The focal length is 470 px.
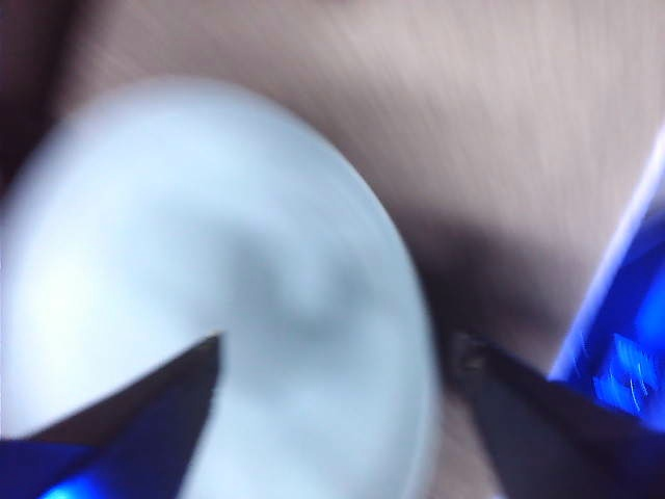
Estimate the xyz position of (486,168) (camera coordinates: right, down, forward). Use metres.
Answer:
(0.050, -0.028, 0.162)

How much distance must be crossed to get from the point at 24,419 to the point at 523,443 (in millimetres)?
260

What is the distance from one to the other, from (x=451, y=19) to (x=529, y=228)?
0.081 meters

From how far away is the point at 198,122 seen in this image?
0.661ft

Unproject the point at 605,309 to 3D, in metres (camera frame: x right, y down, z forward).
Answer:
(0.087, 0.019, 0.156)

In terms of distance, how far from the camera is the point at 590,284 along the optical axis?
145 millimetres

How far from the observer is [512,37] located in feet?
0.532

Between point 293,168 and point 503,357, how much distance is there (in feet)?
0.387

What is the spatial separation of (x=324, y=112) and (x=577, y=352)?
0.128 m

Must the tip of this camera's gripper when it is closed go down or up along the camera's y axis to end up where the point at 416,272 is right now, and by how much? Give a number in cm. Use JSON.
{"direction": "up", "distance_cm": 1.9}

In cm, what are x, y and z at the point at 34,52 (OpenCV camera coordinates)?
(-15.6, -10.1, 24.1)

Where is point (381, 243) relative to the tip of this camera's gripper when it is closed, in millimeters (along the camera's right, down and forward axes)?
(15, -29, 39)

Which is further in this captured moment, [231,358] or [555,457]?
[231,358]

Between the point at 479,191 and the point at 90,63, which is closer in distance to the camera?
the point at 479,191

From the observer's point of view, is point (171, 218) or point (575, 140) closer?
point (575, 140)

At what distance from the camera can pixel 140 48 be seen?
22.9 cm

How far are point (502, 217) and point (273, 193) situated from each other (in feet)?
0.288

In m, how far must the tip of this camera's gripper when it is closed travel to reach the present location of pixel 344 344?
0.042

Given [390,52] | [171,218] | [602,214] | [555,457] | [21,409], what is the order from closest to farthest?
1. [555,457]
2. [602,214]
3. [390,52]
4. [171,218]
5. [21,409]

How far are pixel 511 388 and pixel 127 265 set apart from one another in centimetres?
18.8

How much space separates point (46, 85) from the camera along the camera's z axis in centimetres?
24.6

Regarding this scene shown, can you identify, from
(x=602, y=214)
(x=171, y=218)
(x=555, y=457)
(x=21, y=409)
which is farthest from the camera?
(x=21, y=409)

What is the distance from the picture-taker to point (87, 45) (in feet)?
0.787

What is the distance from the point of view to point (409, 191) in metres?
0.173

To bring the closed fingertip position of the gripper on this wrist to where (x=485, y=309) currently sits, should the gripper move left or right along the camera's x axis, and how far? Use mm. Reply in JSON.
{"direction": "right", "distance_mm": 48}

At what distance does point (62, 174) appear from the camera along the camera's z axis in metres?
0.233

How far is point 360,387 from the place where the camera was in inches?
6.69
